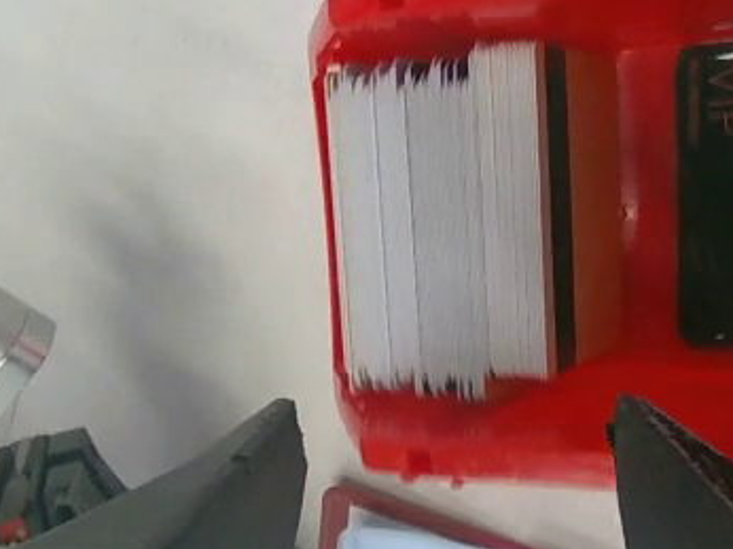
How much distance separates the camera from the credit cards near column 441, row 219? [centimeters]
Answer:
About 21.7 cm
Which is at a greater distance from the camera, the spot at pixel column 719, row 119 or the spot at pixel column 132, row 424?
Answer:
The spot at pixel column 132, row 424
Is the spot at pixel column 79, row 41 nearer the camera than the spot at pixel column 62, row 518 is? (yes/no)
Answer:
No
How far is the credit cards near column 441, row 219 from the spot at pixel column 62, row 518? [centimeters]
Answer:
About 14.7 cm
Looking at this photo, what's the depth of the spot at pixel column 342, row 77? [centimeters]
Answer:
About 22.9 cm
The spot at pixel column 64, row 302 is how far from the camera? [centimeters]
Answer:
About 38.0 cm
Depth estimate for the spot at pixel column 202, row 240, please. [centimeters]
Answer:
About 33.9 cm
